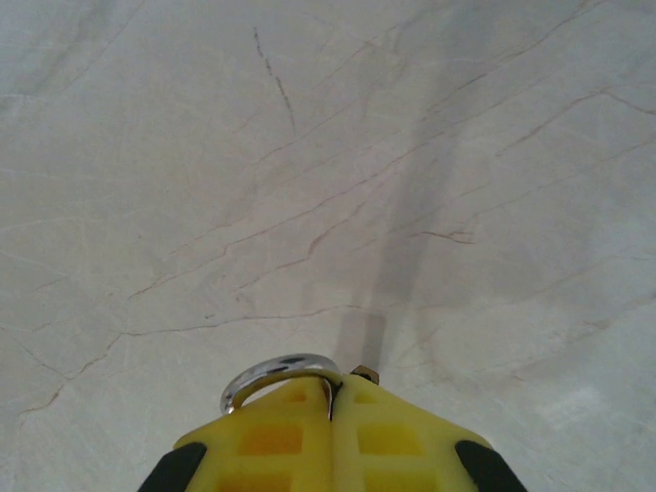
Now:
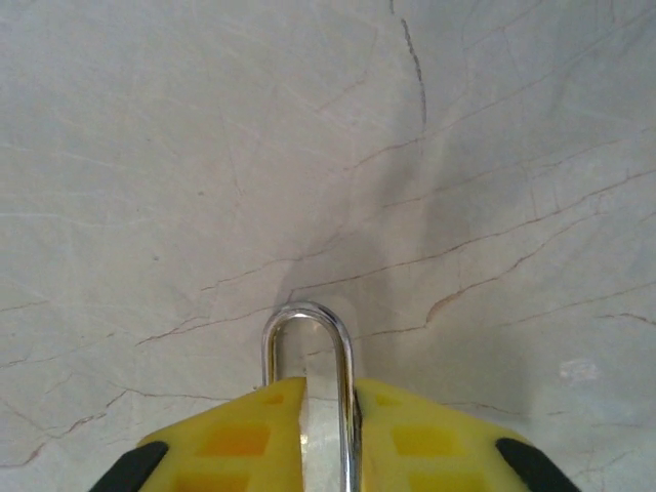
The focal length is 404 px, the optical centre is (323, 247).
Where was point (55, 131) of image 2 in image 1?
[76, 163]
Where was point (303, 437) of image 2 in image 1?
[240, 348]
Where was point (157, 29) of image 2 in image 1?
[139, 96]
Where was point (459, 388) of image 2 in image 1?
[335, 297]
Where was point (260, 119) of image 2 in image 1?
[201, 141]
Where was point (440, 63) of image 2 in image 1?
[299, 98]
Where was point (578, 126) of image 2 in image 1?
[378, 124]
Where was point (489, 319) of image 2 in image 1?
[346, 247]
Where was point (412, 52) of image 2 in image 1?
[283, 94]
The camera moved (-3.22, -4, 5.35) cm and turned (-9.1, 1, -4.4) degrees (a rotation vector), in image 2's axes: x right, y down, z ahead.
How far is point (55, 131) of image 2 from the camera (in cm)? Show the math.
Match in image 1: (76, 163)
Lens distortion: small
With the camera's turn undone = (76, 163) rotated by (9.1, -1, 4.4) degrees = (63, 71)
Shift in y = 71 − 131 = -60 px
Pixels from centre = 71 − 247 = -176 px
Depth = (focal length × move down − pixels from centre × move ahead) ÷ shift = (404 × (-4) − (-176) × 5.35) ÷ (-60) = (-1616 − (-941.6)) ÷ (-60) = -674.4 ÷ (-60) = 11.2 cm
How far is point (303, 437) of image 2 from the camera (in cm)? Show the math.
Match in image 1: (240, 348)
Lens distortion: small
With the camera's turn undone = (240, 348) rotated by (9.1, -1, 4.4) degrees = (230, 275)
Shift in y = 275 − 437 = -162 px
Pixels from centre = 275 − 247 = 28 px
Depth = (focal length × move down − pixels from centre × move ahead) ÷ shift = (404 × (-4) − 28 × 5.35) ÷ (-162) = (-1616 − 149.8) ÷ (-162) = -1765.8 ÷ (-162) = 10.9 cm
